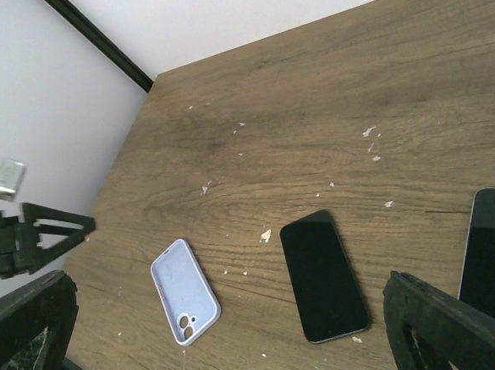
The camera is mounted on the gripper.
How far is the case laterally from where the fingertips are?
[A] left 6 cm
[B] right 6 cm
[A]
Quick one: lateral offset from the jaws to the phone at (332, 307)?
[A] right 11 cm
[B] left 11 cm
[A]
Would a 20 cm advance of the TCP along its approach vector fall short of the case?
[A] Yes
[B] No
[A]
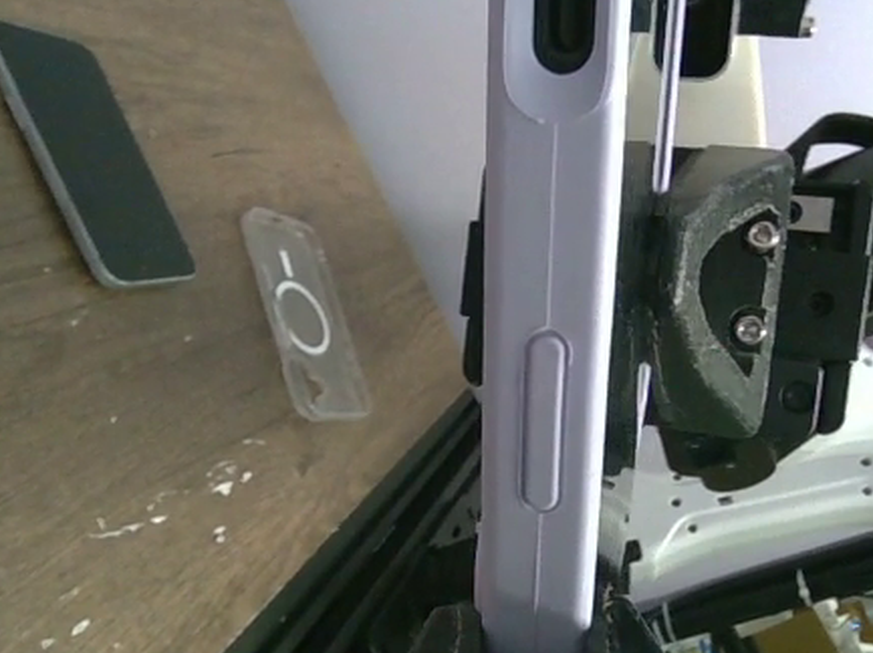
How far is the phone at (55, 85) laterally from where the fingertips are?
[A] right 25 cm
[B] left 25 cm
[B]
Would a 19 cm advance of the TCP along its approach vector fall short of the phone at (55, 85)?
[A] No
[B] Yes
[B]
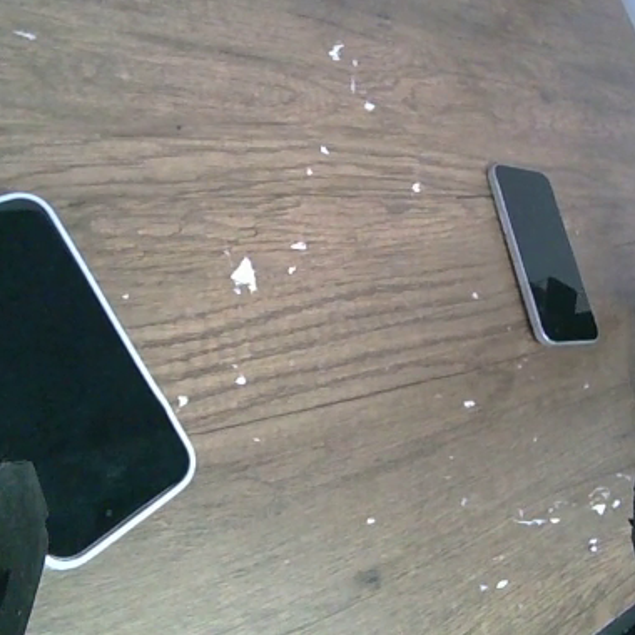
How far is the phone at (2, 316) laterally from where the fingertips are?
[A] right 14 cm
[B] left 14 cm
[B]
Would a 40 cm advance of the TCP along its approach vector fall short of the phone at (2, 316)?
[A] No
[B] Yes
[A]
